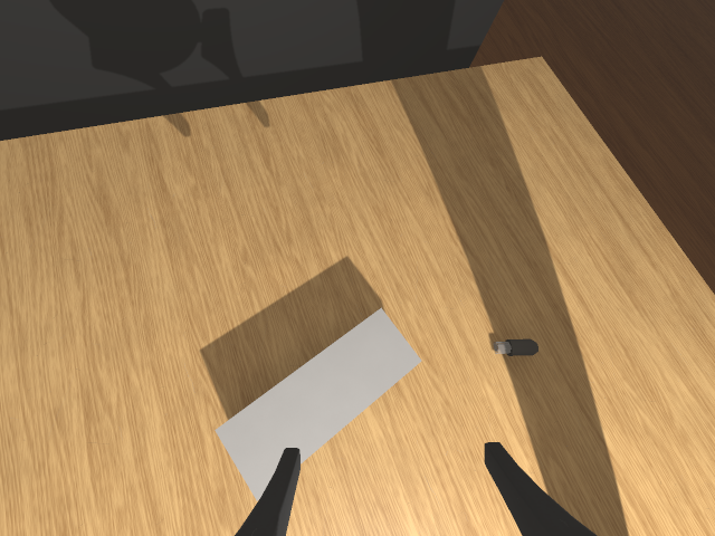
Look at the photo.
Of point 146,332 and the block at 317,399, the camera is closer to the block at 317,399.
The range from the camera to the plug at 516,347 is 0.360 m.
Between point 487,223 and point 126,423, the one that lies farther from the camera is point 487,223.
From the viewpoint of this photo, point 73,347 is 0.305 m away.
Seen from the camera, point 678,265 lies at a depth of 0.457 m.
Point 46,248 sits 0.331 m from the camera.
